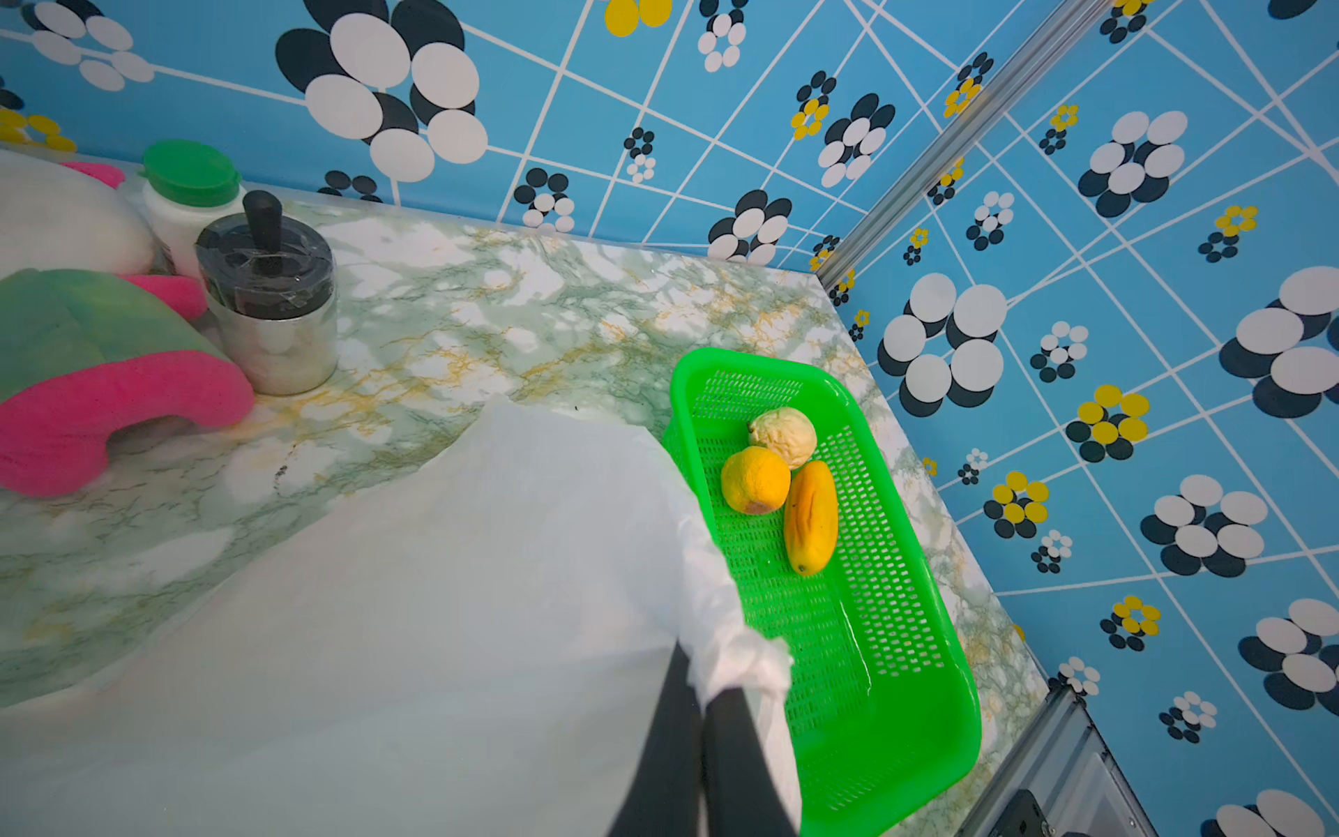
Measured from the camera, the yellow fruit near [811, 503] is 0.510m away.
At full length, the yellow fruit near [811, 503] measures close to 0.118m.
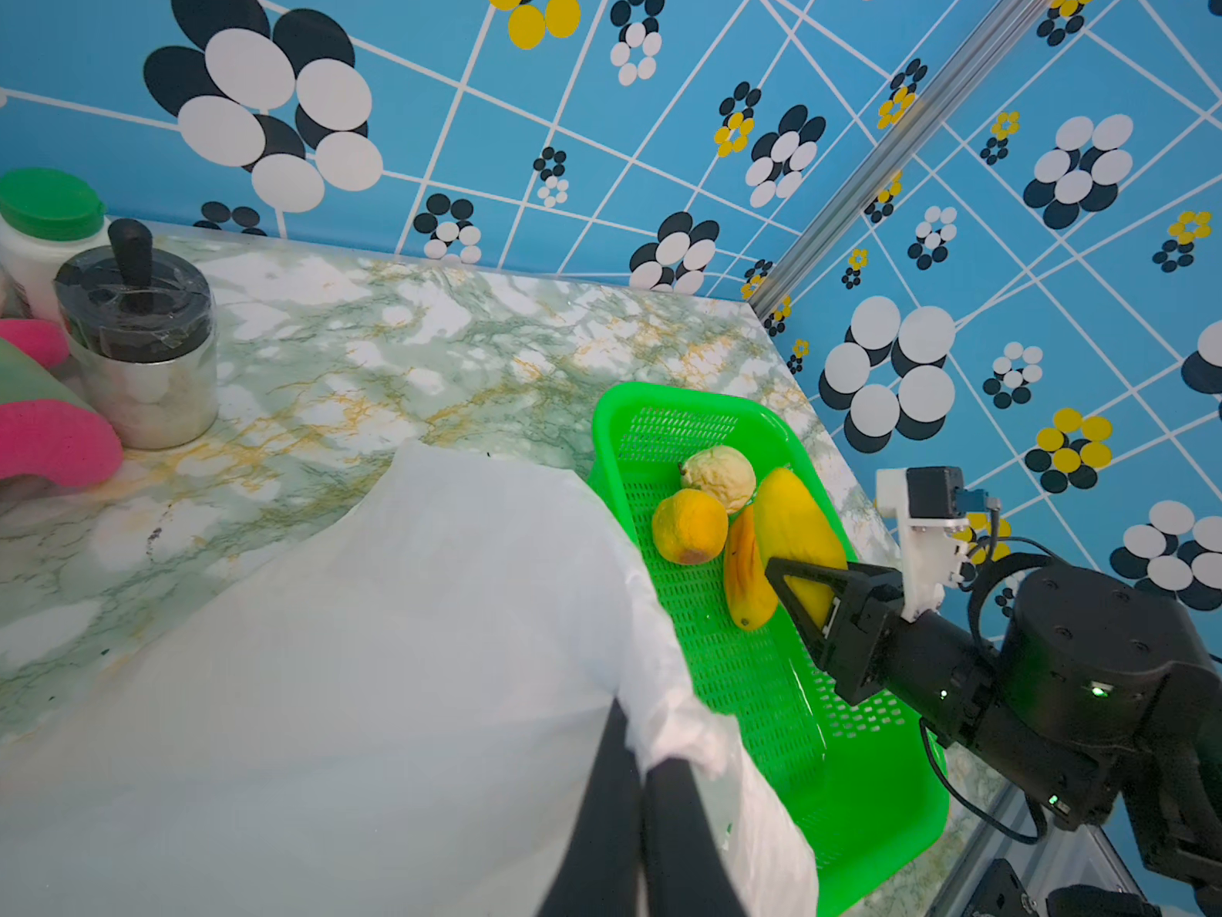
Measured from the camera, the yellow fruit near [690, 523] is 0.471m away.
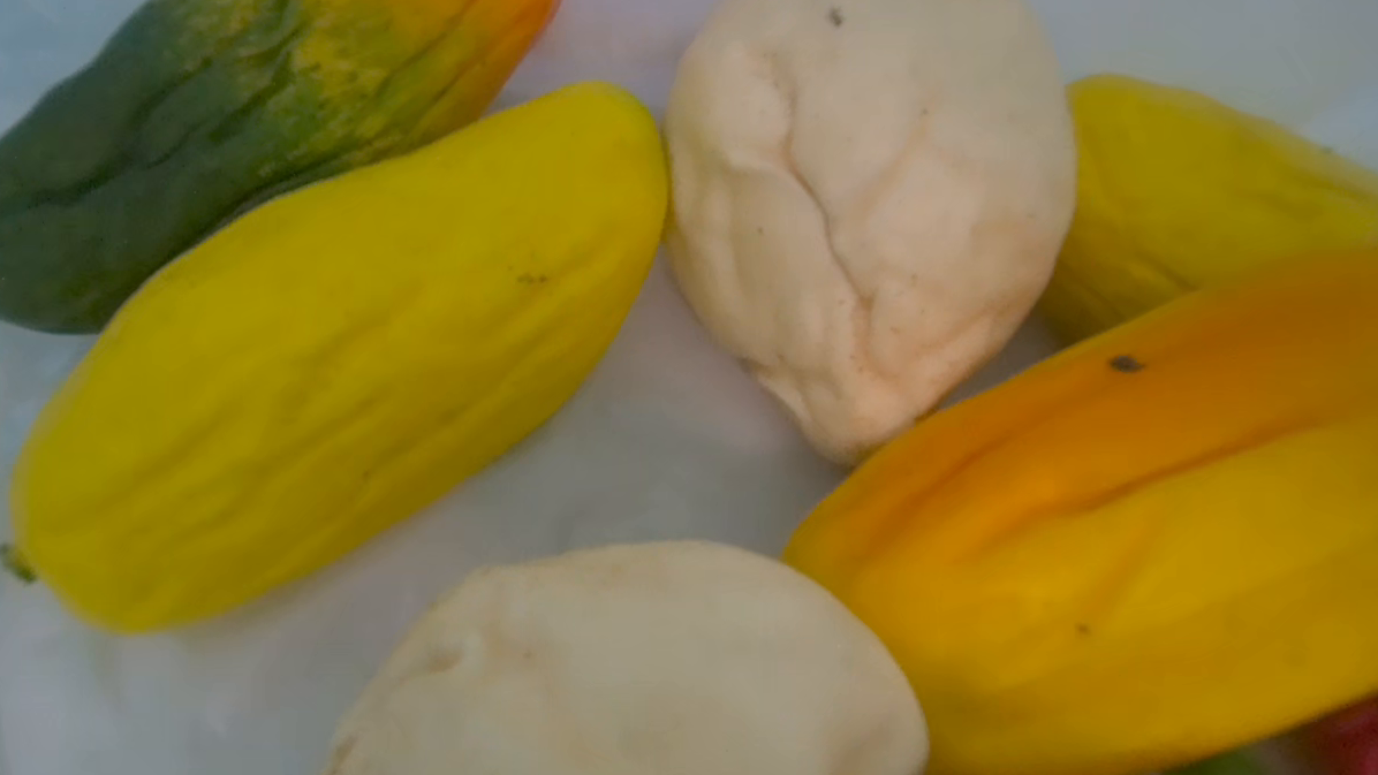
Measured from the camera, the yellow fruit near [334, 362] is 0.114m away.
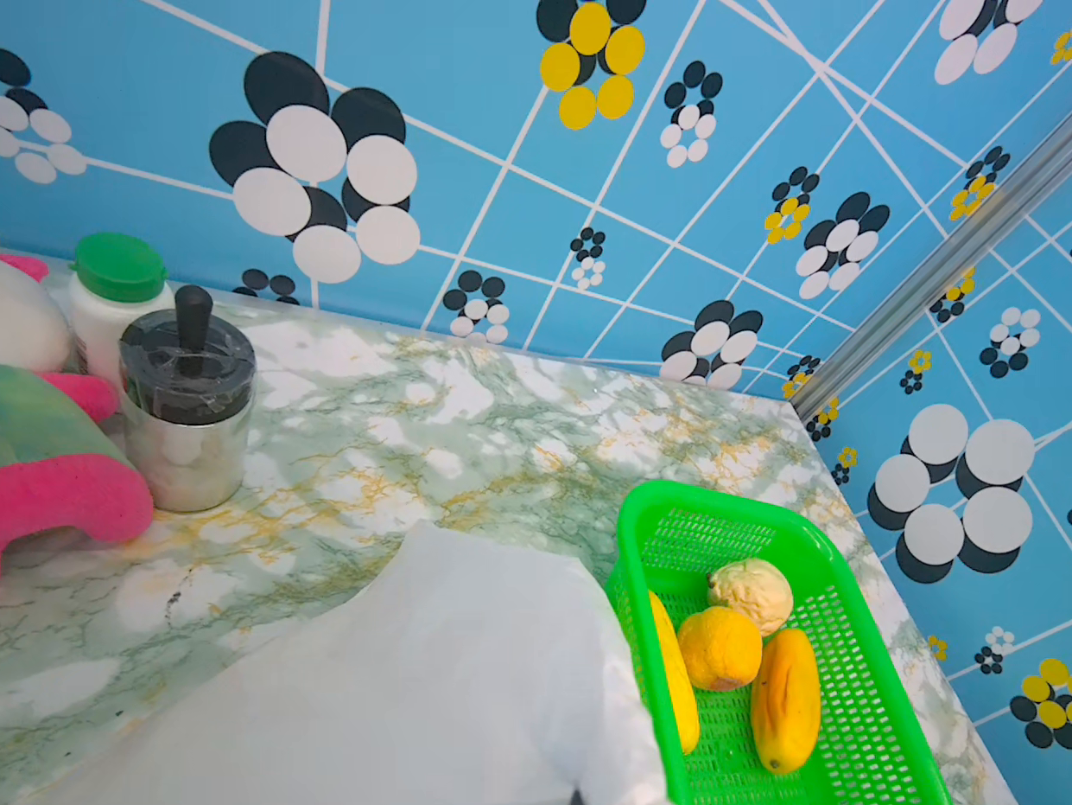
Measured from the camera, the yellow fruit near [785, 707] is 0.491m away.
